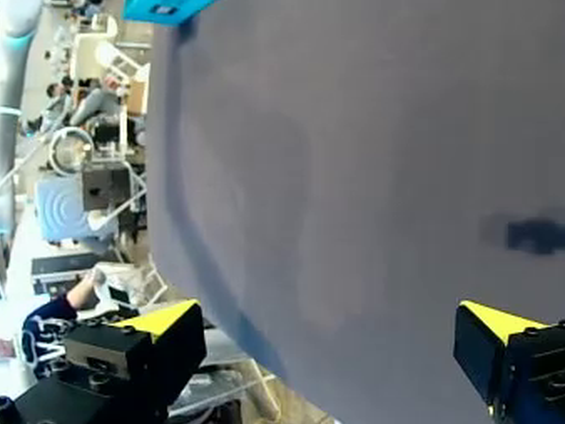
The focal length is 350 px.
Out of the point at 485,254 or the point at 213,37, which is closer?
the point at 485,254

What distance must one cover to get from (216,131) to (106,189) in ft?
7.777

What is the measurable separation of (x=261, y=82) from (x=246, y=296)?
1.098 ft

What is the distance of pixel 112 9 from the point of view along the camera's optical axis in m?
5.365

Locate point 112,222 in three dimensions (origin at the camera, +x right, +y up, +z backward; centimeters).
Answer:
(-158.7, -12.8, -301.5)

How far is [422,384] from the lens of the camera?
0.312 meters

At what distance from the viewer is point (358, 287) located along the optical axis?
36.8 cm

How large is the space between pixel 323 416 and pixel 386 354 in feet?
5.676

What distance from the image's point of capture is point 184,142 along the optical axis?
0.712m

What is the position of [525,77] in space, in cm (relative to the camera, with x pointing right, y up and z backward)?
(17.8, 9.8, -20.1)

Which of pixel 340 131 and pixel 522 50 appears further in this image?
pixel 340 131

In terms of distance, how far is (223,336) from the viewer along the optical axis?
1634 millimetres

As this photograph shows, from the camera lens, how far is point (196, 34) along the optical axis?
640mm

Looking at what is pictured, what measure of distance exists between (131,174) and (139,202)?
410mm

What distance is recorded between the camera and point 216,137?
589mm

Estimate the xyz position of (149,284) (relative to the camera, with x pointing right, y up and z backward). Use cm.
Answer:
(-158.1, -87.1, -390.2)

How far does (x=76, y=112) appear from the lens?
3.098 m

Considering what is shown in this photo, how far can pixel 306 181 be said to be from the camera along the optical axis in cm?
41.4

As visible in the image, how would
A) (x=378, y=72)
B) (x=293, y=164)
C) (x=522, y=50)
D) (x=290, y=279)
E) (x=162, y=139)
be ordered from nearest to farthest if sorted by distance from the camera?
(x=522, y=50)
(x=378, y=72)
(x=293, y=164)
(x=290, y=279)
(x=162, y=139)

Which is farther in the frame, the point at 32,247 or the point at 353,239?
the point at 32,247

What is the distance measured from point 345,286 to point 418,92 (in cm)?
22.1

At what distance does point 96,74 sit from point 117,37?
363mm

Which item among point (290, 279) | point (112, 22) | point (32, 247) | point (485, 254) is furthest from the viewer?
point (32, 247)
